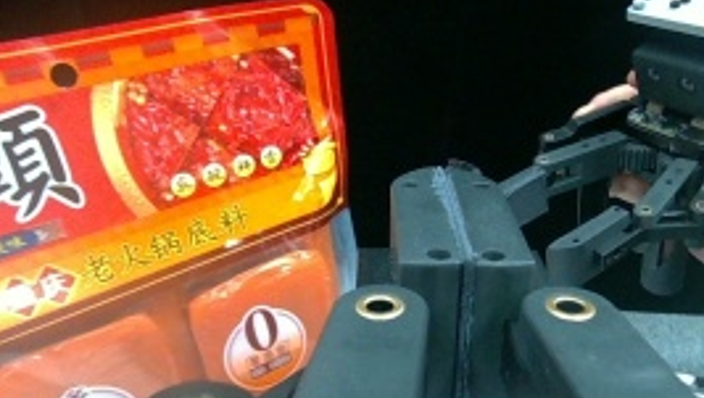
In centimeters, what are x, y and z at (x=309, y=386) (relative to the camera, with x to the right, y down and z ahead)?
(-0.5, 2.0, 6.2)

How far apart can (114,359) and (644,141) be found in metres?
0.257

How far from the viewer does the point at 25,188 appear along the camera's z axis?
0.620ft

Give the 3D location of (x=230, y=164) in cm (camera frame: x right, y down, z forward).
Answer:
(-4.5, -1.2, 22.1)

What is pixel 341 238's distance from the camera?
10.06 inches

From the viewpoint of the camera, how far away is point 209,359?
222 mm

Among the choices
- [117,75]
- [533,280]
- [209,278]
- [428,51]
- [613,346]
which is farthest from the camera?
[428,51]

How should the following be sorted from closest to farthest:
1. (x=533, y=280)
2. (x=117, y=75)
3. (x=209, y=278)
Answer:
(x=533, y=280), (x=117, y=75), (x=209, y=278)

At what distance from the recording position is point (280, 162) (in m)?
0.231

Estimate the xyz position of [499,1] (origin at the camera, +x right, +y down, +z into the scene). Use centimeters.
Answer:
(21.0, -27.8, 81.7)

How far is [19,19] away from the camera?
1.128 meters

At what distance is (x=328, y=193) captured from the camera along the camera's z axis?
243mm

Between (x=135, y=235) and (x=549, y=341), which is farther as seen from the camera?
(x=135, y=235)

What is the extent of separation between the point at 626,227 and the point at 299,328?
5.78 inches

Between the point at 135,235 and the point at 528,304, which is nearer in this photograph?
the point at 528,304

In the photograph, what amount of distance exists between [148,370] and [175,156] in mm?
78

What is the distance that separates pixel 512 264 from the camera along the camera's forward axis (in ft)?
0.281

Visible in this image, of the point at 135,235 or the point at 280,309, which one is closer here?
the point at 135,235

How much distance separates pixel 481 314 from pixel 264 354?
0.164 metres

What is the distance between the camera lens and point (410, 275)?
8.8 centimetres

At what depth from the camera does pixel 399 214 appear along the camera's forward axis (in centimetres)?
10.7

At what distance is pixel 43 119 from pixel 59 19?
104.0cm

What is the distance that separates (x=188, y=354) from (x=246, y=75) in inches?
4.19
